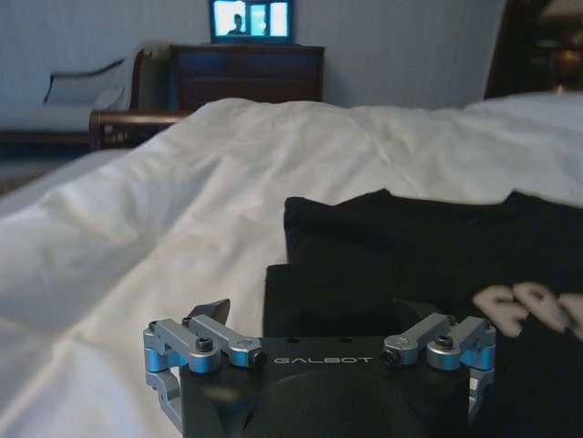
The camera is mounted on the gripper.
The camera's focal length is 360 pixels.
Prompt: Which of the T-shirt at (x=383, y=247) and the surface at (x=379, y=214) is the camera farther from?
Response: the surface at (x=379, y=214)

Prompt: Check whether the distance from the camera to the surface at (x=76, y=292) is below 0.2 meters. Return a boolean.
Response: false

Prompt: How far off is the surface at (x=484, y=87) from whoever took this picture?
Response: 3.30 meters

